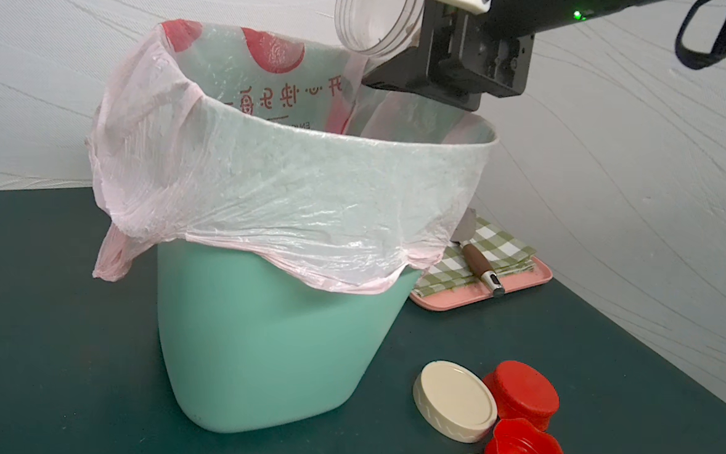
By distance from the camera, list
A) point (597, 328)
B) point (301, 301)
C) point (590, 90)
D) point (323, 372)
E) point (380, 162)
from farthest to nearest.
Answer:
point (590, 90) → point (597, 328) → point (323, 372) → point (301, 301) → point (380, 162)

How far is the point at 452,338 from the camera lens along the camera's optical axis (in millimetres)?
540

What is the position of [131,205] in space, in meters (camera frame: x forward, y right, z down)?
(0.216, -0.131, -0.012)

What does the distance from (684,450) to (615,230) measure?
0.326m

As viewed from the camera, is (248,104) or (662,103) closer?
(248,104)

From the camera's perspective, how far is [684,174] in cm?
69.1

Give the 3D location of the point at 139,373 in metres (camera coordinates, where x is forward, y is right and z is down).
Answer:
(0.335, -0.202, 0.123)

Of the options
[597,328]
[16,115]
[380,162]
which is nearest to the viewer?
[380,162]

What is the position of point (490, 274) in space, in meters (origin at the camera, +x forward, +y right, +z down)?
(0.641, 0.175, 0.067)

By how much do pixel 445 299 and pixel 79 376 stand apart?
1.488 feet

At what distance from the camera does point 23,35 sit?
16.22 inches

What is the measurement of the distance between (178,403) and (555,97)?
74.3 cm

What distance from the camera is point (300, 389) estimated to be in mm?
319

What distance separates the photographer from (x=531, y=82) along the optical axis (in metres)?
0.816

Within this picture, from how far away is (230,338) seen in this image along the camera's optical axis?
25.6 cm

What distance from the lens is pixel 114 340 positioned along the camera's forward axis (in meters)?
0.353

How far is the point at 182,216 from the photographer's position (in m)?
0.203

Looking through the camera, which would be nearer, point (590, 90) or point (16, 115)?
point (16, 115)

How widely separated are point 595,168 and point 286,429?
25.44 inches

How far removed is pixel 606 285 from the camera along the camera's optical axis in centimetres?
76.4

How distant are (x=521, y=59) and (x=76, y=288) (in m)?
0.425

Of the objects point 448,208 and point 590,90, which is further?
point 590,90

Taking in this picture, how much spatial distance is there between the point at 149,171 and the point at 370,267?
0.134m
